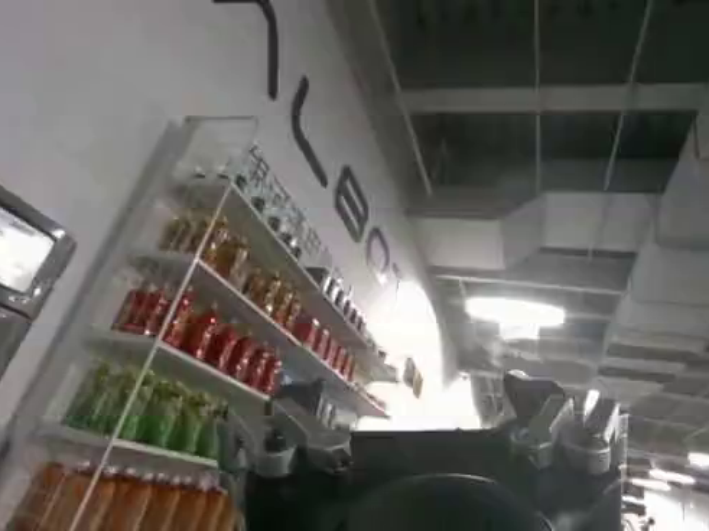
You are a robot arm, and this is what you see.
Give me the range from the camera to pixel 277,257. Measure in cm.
~222 cm.

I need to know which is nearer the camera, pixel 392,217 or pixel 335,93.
Pixel 335,93.

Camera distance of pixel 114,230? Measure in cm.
~184 cm.

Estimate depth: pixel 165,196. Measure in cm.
~192 cm.

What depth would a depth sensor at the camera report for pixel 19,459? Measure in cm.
~153 cm.

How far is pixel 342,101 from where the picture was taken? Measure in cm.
~330 cm.

